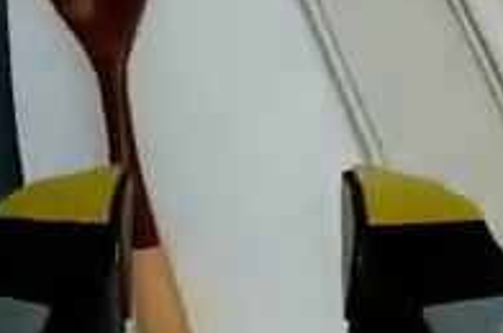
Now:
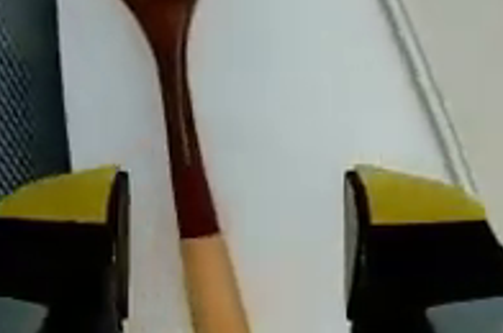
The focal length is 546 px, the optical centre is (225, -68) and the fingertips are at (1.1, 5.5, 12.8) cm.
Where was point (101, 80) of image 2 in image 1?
[49, 103]
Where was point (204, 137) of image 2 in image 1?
[144, 156]
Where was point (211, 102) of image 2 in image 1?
[151, 125]
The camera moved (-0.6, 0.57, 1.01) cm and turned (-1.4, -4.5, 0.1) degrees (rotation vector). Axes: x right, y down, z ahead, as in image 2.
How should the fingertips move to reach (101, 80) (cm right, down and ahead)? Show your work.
Same point in image 1: (49, 103)
Lens distortion: too large to triangulate
Estimated depth ≈ 16.3 cm
Right of the camera ≈ -3.9 cm
Down from the camera ≈ 4.6 cm
From the fingertips = (right, down, depth) − fingertips = (-3.9, 4.6, 16.3) − (1.1, 5.5, 12.8) = (-5.0, -0.9, 3.5) cm
If I closed now, would that point be between the fingertips? no
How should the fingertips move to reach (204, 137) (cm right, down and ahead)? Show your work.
Same point in image 1: (144, 156)
Lens distortion: too large to triangulate
Estimated depth ≈ 15.3 cm
Right of the camera ≈ -0.6 cm
Down from the camera ≈ 6.1 cm
From the fingertips = (right, down, depth) − fingertips = (-0.6, 6.1, 15.3) − (1.1, 5.5, 12.8) = (-1.7, 0.6, 2.5) cm
If I closed now, would that point be between the fingertips? no
